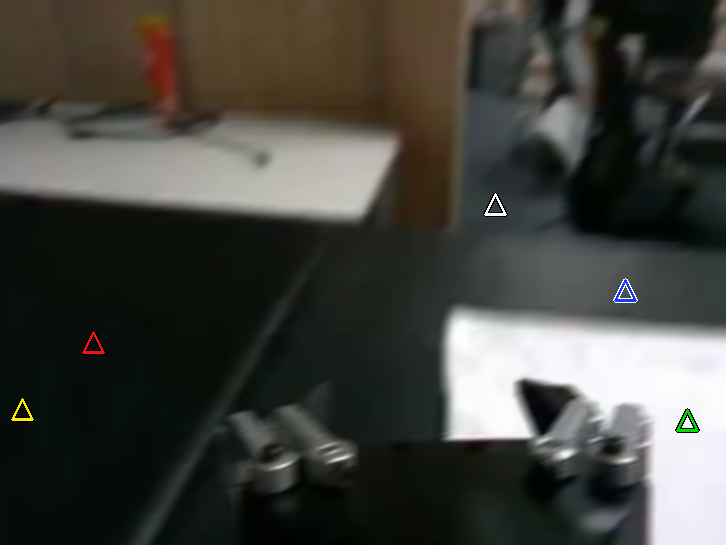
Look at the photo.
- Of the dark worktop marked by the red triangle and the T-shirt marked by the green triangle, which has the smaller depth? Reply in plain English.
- It looks like the T-shirt is nearer.
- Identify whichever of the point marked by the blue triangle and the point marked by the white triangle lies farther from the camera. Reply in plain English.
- The farther one is the point marked by the white triangle.
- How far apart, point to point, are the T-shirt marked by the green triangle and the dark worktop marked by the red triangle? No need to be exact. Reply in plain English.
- approx 20 inches
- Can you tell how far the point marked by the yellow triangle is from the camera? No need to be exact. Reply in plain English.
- Somewhere near 16 inches.
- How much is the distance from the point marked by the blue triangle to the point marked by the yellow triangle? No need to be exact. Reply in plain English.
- My estimate is 22 inches.
